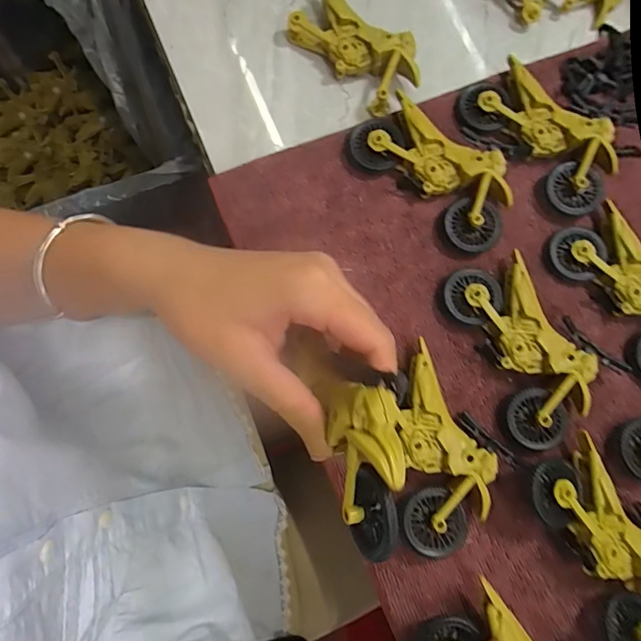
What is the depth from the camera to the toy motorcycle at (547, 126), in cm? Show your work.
Edges: (467, 87), (596, 208)
True span across the line of sight ≈ 12.0 cm
Span in the image = √((596 - 467)² + (208 - 87)²) = 177 px
Focal length ≈ 460 px
Distance = focal length · true span / span in the image = 460 · 12.0 / 177 = 31.2 cm
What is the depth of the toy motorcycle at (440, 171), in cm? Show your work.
Edges: (354, 127), (495, 244)
True span across the line of sight ≈ 12.1 cm
Span in the image = √((495 - 354)² + (244 - 127)²) = 183 px
Distance = focal length · true span / span in the image = 460 · 12.1 / 183 = 30.4 cm
